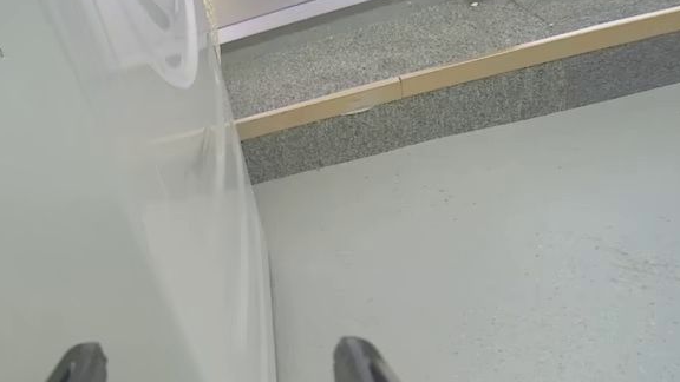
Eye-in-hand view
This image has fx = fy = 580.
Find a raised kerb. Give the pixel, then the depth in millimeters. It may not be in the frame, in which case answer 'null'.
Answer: (588, 31), 927 millimeters
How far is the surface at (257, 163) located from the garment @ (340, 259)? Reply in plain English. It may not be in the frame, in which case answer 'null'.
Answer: null
